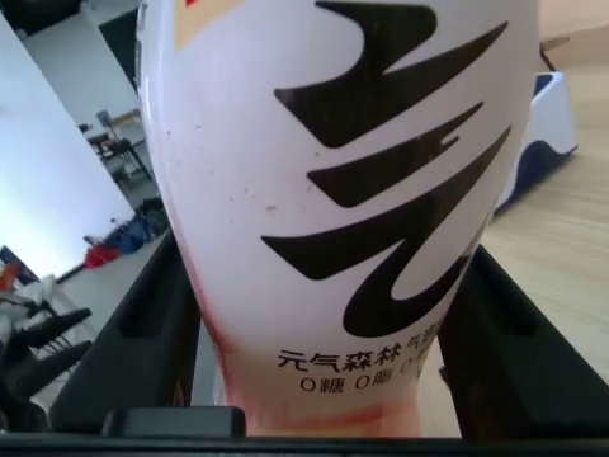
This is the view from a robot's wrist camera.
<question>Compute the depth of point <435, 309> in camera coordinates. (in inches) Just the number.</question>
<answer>3.3</answer>
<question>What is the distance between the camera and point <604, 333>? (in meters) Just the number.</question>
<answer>0.219</answer>
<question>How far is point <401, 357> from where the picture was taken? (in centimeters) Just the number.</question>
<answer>8.6</answer>
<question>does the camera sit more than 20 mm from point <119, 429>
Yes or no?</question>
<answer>yes</answer>
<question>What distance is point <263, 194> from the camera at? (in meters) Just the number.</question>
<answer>0.063</answer>
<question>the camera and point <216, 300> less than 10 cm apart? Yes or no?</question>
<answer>yes</answer>
